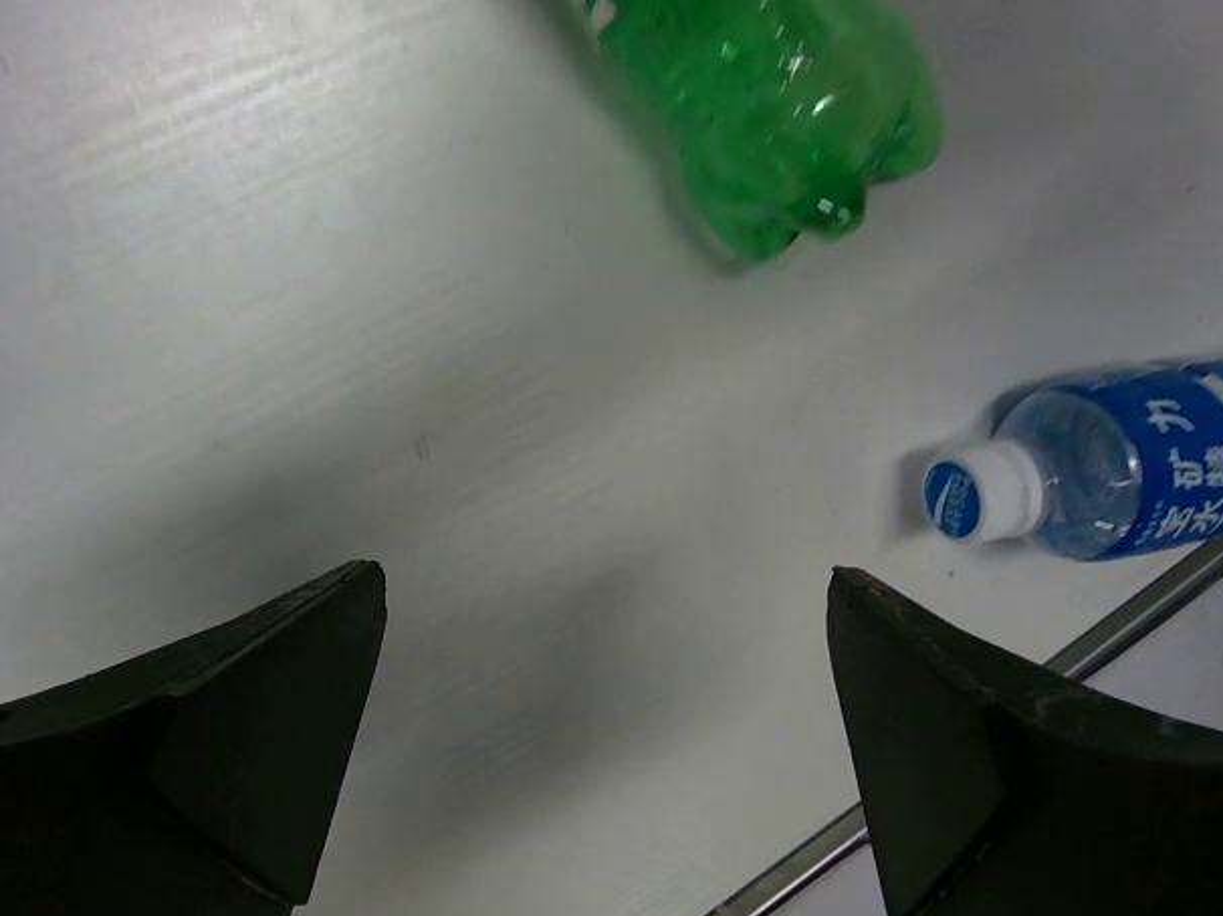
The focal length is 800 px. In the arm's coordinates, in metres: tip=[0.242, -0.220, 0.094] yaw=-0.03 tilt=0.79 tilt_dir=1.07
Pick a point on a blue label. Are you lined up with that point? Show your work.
Blue label: at (1207, 432)
Going straight down, the gripper lands at: (495, 501)
Gap right in the image ~ 0.208 m
Gap up in the image ~ 0.016 m
Image right, in the arm's axes = (cos(yaw), sin(yaw)) = (cos(-0.03), sin(-0.03)) = (1.000, -0.030)
Image up, in the arm's axes = (-sin(yaw), cos(yaw)) = (0.030, 1.000)
Move = gap right * image right + gap up * image up = 0.208 * (1.000, -0.030) + 0.016 * (0.030, 1.000) = (0.208, 0.010) m
Goal = tip + move = (0.242, -0.220) + (0.208, 0.010) = (0.450, -0.210) m
Distance to move = sqrt(0.208**2 + 0.010**2) = 0.208 m
Lined up (within 0.02 m)? 0.208 >= 0.02, so no
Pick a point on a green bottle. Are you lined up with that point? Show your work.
Green bottle: at (792, 101)
Going straight down, the gripper lands at: (495, 501)
Gap right in the image ~ 0.058 m
Gap up in the image ~ 0.098 m
Image right, in the arm's axes = (cos(yaw), sin(yaw)) = (cos(-0.03), sin(-0.03)) = (1.000, -0.030)
Image up, in the arm's axes = (-sin(yaw), cos(yaw)) = (0.030, 1.000)
Move = gap right * image right + gap up * image up = 0.058 * (1.000, -0.030) + 0.098 * (0.030, 1.000) = (0.061, 0.096) m
Goal = tip + move = (0.242, -0.220) + (0.061, 0.096) = (0.303, -0.124) m
Distance to move = sqrt(0.061**2 + 0.096**2) = 0.114 m
Lined up (within 0.02 m)? 0.114 >= 0.02, so no
